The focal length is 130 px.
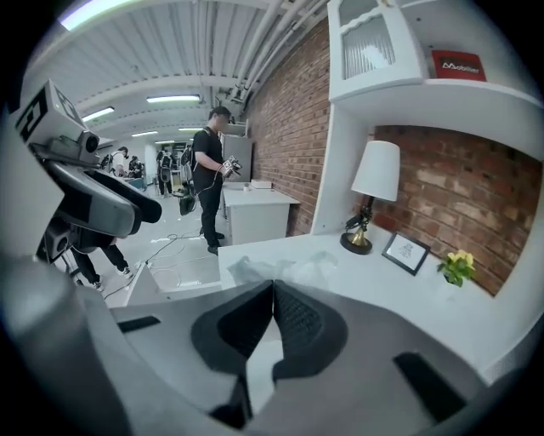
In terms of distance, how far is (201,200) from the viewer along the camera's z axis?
126.1 cm

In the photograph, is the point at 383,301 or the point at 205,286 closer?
the point at 383,301

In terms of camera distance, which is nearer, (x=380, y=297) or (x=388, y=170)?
(x=380, y=297)

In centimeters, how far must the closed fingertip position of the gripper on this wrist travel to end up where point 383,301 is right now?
33.8

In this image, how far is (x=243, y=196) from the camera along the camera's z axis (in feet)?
3.740

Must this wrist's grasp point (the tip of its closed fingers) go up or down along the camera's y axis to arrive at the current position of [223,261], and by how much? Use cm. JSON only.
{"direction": "down", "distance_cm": 6.6}

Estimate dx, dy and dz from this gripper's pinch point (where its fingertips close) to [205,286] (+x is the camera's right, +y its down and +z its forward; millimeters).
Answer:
(-231, 178, 272)

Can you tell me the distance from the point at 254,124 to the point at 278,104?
107.8 cm

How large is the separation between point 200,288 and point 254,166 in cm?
229.3

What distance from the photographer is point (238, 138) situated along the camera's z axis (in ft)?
6.623

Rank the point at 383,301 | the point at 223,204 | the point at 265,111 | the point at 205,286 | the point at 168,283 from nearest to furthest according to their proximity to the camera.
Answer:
the point at 383,301 < the point at 205,286 < the point at 168,283 < the point at 265,111 < the point at 223,204

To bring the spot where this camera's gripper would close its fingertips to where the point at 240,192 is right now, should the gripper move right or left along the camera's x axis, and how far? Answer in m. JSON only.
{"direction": "left", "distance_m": 0.357}

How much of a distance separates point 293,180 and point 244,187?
1.712ft

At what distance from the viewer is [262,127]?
5.909ft

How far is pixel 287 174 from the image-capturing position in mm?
1260

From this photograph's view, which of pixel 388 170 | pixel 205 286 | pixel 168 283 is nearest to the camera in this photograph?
pixel 388 170

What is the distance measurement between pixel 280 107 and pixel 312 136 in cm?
79.7

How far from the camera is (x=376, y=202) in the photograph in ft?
1.713

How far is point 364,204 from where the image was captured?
576 millimetres

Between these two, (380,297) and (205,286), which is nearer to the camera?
(380,297)

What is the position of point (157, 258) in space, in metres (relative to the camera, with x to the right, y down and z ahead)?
(-1.455, 0.490, 1.229)

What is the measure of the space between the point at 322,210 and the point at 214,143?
1165 millimetres

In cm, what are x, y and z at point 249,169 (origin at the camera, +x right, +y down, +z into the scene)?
(-48.6, -94.4, 232.4)

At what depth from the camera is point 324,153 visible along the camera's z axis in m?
0.790

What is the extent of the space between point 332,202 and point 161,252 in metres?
1.980

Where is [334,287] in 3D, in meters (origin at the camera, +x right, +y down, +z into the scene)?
(0.148, 0.171, 0.283)

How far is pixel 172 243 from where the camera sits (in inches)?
60.79
